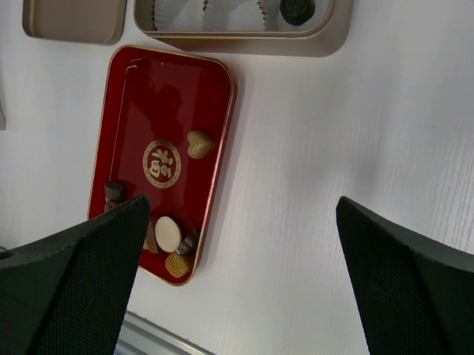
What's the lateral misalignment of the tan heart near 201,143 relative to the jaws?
44 millimeters left
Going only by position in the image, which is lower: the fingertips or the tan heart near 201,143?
the fingertips
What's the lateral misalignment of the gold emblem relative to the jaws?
95 millimeters left
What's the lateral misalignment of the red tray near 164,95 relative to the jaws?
89 millimeters left
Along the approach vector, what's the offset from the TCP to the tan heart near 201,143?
134 millimeters
